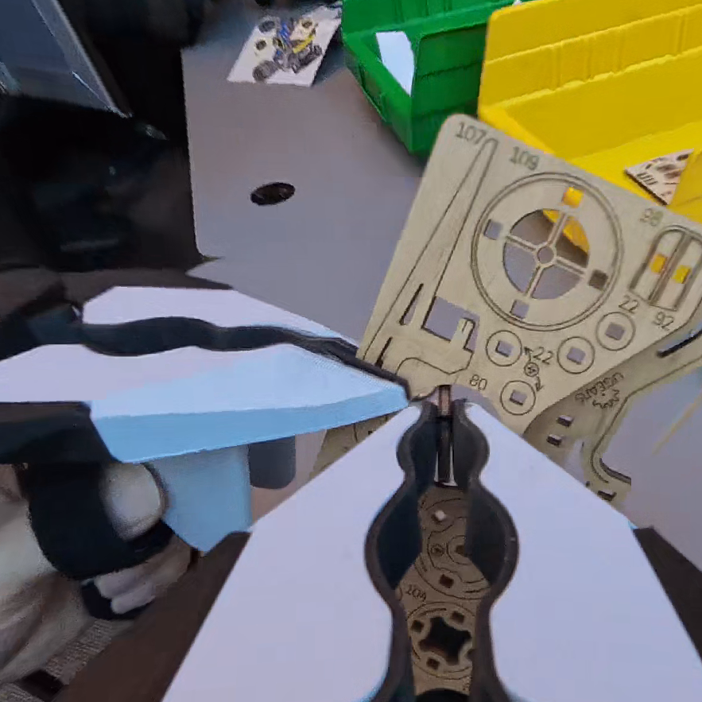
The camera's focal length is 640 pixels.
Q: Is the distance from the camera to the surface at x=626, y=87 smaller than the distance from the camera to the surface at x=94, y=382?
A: No.
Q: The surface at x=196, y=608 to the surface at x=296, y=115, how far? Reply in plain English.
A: They're about 24.7 inches apart.
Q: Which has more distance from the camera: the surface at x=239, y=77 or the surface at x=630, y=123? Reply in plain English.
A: I think the surface at x=239, y=77.
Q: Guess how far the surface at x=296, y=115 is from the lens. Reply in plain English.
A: 25.9 inches from the camera.
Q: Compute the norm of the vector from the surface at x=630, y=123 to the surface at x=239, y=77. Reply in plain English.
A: ~17.0 inches
